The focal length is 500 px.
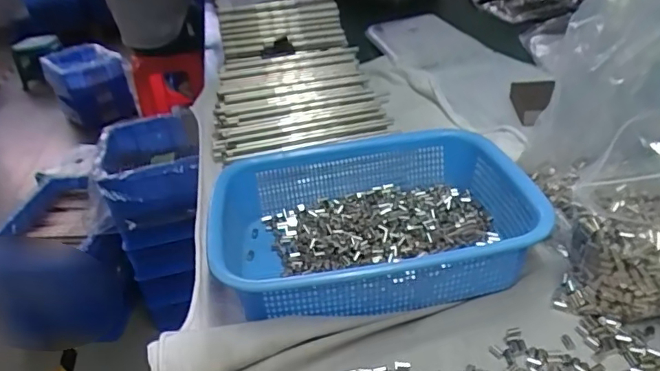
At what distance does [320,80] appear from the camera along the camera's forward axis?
2.281ft

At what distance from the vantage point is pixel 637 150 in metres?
0.394

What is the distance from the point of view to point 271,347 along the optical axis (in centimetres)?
38.1

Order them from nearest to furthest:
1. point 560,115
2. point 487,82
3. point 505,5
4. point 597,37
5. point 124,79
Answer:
1. point 597,37
2. point 560,115
3. point 487,82
4. point 505,5
5. point 124,79

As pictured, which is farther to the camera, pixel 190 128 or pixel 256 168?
pixel 190 128

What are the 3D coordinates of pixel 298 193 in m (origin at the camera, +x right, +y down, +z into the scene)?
(-0.034, 0.009, 0.540)

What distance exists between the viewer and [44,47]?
1782 millimetres

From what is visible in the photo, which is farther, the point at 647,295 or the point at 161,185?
the point at 161,185

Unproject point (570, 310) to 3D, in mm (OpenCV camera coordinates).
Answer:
(198, 103, 412)

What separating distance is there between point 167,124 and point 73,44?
86.7cm

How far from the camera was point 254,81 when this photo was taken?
719 millimetres

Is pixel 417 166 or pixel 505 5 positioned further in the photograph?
pixel 505 5

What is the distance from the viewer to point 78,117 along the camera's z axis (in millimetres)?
1832

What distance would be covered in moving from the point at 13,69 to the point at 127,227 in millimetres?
1313

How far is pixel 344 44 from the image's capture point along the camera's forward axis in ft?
2.581

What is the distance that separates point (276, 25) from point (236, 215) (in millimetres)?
433

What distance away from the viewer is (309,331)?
39.2 centimetres

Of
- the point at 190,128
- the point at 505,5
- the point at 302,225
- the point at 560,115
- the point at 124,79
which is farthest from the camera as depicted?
the point at 124,79

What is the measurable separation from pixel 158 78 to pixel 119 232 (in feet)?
2.267

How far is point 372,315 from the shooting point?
413 mm

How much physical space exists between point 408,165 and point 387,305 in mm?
187

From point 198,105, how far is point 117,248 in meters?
0.554

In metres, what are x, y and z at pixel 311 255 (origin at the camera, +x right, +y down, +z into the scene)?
(-0.018, 0.067, 0.482)
